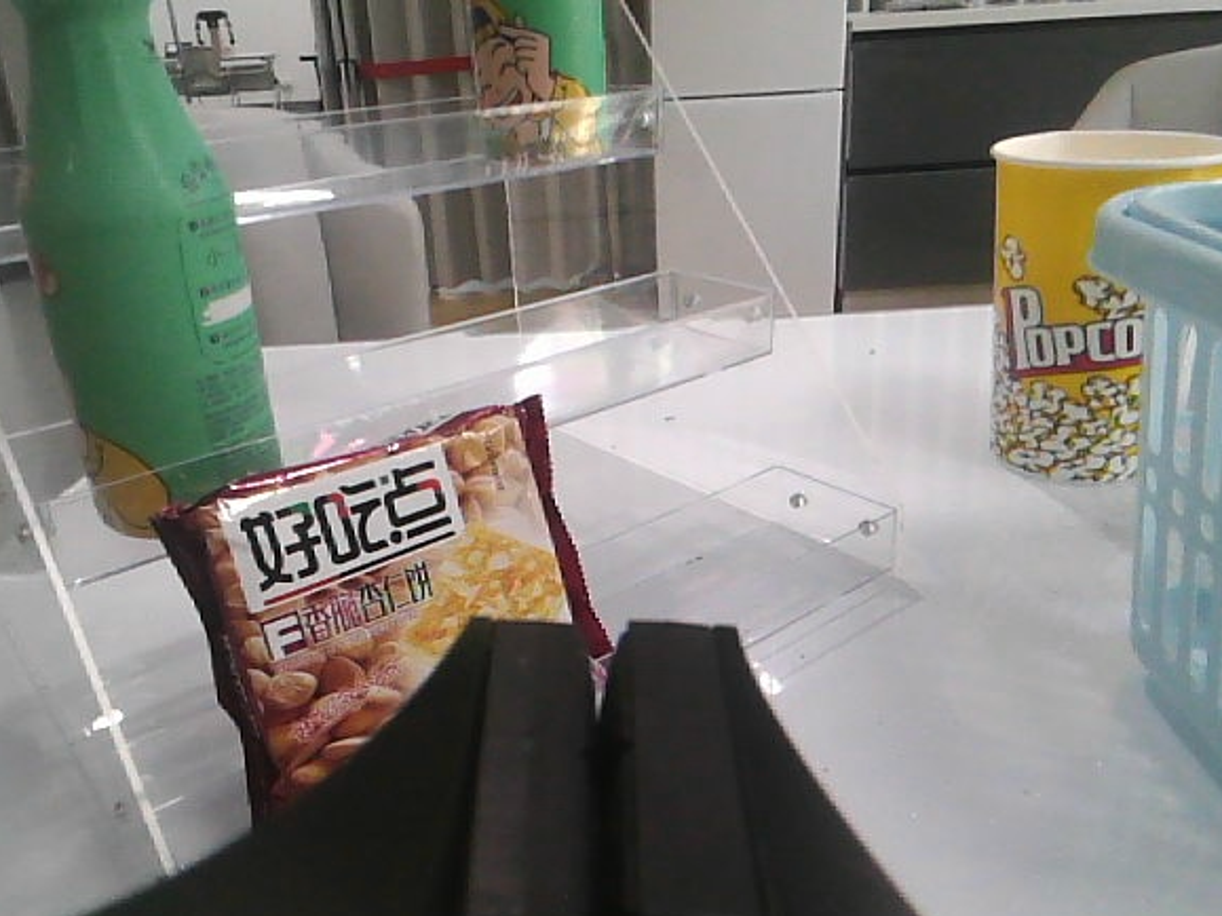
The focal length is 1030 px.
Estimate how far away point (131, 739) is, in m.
0.418
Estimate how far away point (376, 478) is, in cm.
37.2
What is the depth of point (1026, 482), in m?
0.567
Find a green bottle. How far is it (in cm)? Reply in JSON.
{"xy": [138, 256], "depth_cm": 33.5}
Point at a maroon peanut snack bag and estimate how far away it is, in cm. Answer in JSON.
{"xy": [380, 594], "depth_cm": 37.0}
